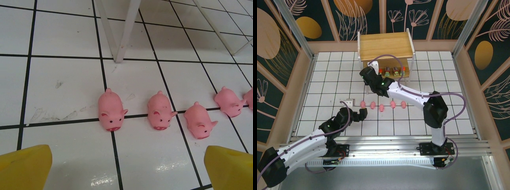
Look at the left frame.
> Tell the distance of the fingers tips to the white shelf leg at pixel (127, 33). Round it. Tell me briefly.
Around 0.16 m to the white shelf leg at pixel (127, 33).
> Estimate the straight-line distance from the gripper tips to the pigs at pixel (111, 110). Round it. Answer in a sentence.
The pigs at pixel (111, 110) are 0.09 m away.
